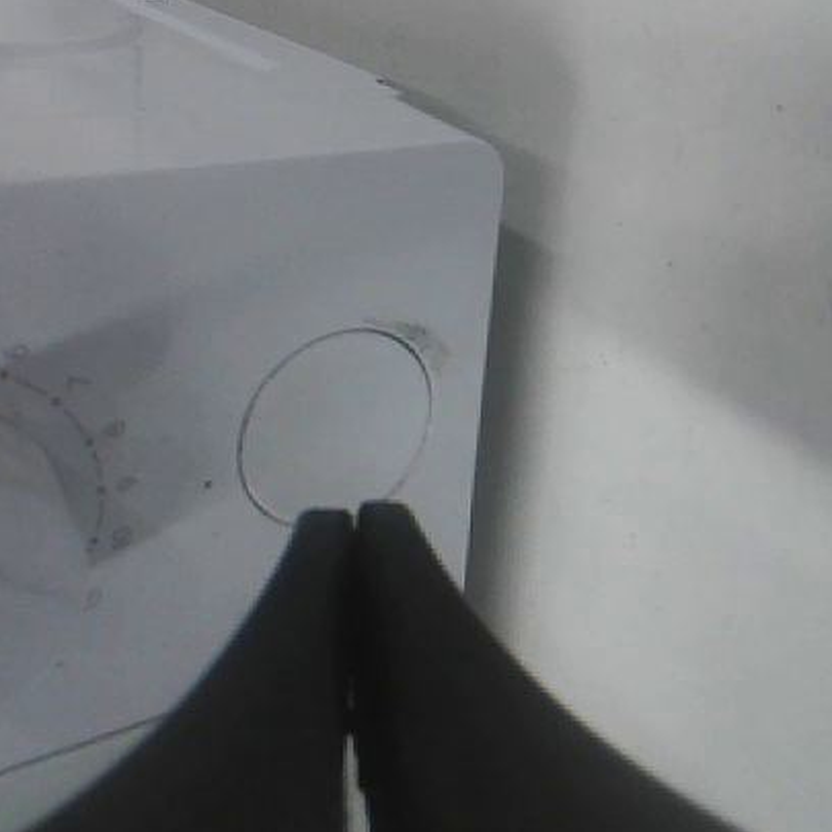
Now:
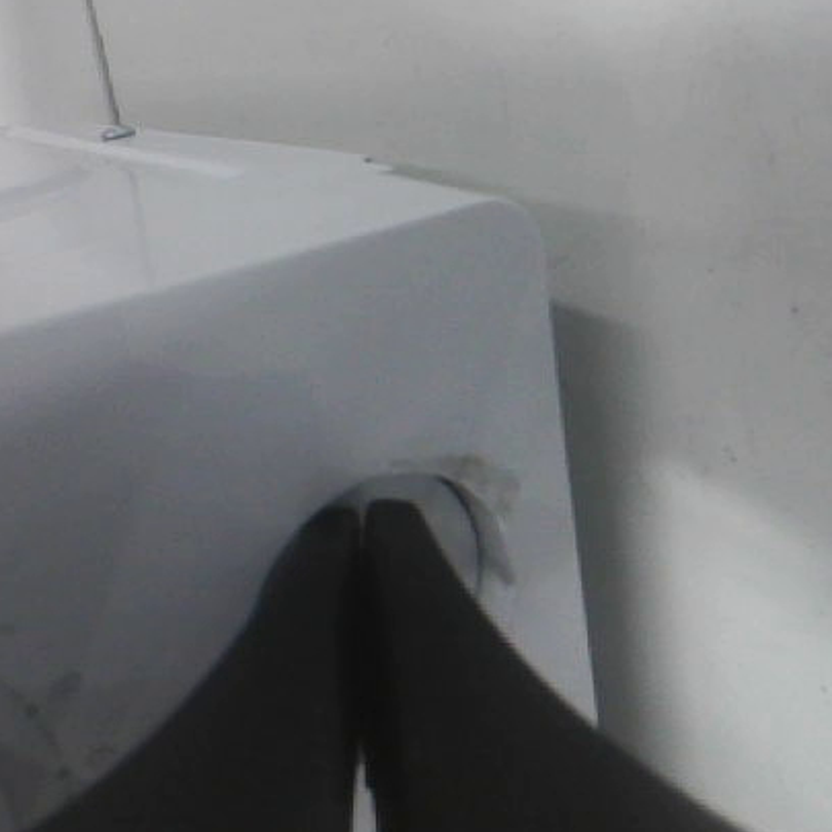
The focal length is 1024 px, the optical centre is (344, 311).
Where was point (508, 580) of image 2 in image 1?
[428, 423]
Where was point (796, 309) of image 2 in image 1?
[671, 263]
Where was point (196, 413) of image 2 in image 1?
[238, 258]
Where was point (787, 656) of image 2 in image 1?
[611, 504]
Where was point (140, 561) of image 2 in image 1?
[181, 354]
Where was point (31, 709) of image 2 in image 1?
[89, 440]
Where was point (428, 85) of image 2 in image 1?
[437, 25]
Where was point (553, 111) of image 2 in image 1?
[533, 76]
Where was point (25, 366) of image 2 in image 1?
[130, 202]
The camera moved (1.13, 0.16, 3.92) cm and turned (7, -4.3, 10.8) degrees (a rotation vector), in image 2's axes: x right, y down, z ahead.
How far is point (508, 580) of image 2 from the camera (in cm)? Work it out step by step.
In image 1: (428, 423)
Lens distortion: small
Corrected for the turn = (428, 423) rotated by (-7, 4.3, -10.8) degrees = (540, 527)
Disparity in y = 527 - 580 = -53 px
Pixels from centre = 527 - 311 = 216 px
Depth = (focal length * move down - pixels from centre * move ahead) / disparity = (1024 * 0.16 - 216 * 3.92) / (-53) = (163.84 - 846.72) / (-53) = -682.88 / (-53) = 12.9 cm
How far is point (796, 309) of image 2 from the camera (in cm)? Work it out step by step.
In image 1: (671, 263)
Lens distortion: small
Corrected for the turn = (671, 263) rotated by (-7, 4.3, -10.8) degrees = (753, 319)
Disparity in x = 753 - 796 = -43 px
Pixels from centre = 753 - 344 = 409 px
Depth = (focal length * move right - pixels from centre * move ahead) / disparity = (1024 * 1.13 - 409 * 3.92) / (-43) = (1157.12 - 1603.28) / (-43) = -446.16 / (-43) = 10.4 cm
